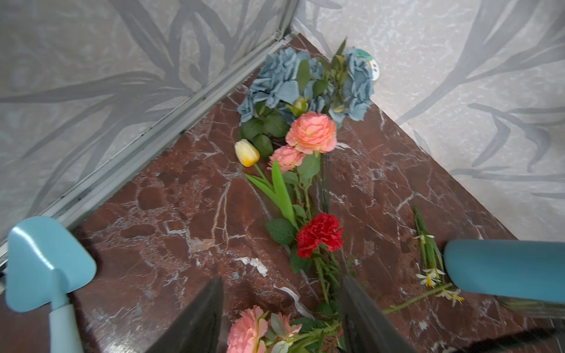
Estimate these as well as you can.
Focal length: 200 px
How far does the hand have to reach forward to get level with the light blue trowel at [51, 266] in centimeters?
approx. 9.2 cm

The red carnation at [320, 231] or the yellow tulip at [246, 151] — which is the hand nearer to?
the red carnation

How far left or right of the fingertips is the light blue trowel at [51, 266] in centimeters?
left: 25.7 cm

